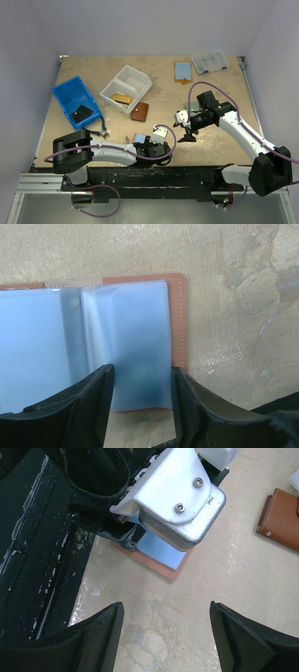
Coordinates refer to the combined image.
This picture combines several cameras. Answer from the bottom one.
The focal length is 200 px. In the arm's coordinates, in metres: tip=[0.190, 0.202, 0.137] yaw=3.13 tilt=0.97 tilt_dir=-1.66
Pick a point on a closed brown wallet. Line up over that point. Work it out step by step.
Closed brown wallet: at (295, 523)
Spot straight below the gripper: (155, 611)
Error right in the image ≈ 0.207 m
Error up in the image ≈ 0.126 m
Image right, in the arm's axes = (cos(yaw), sin(yaw)) = (cos(3.13), sin(3.13)) = (-1.000, 0.012)
Image up, in the arm's axes = (-sin(yaw), cos(yaw)) = (-0.012, -1.000)
Move = error right × image right + error up × image up = 0.207 × (-1.000, 0.012) + 0.126 × (-0.012, -1.000) = (-0.209, -0.124) m
Target = tip + move = (0.190, 0.202) + (-0.209, -0.124) = (-0.019, 0.078) m
Distance to move = √((-0.209)² + (-0.124)²) = 0.243 m
Lined up already (within 0.02 m)? 0.243 ≥ 0.02, so no
